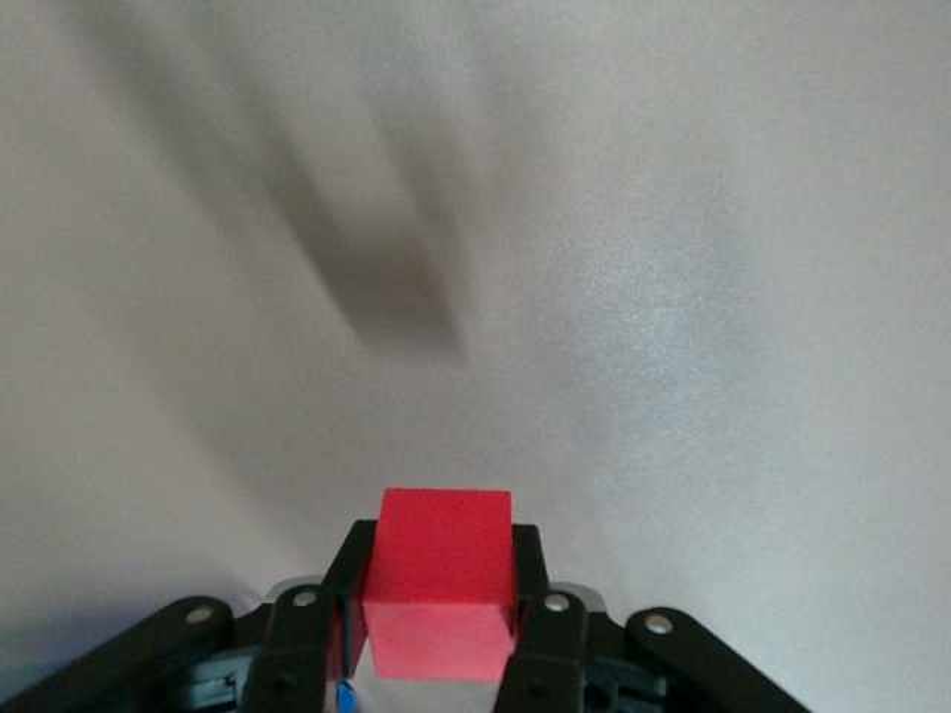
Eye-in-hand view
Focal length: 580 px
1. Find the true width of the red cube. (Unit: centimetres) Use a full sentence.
From the image, the width of the red cube is estimated at 3.4 cm.
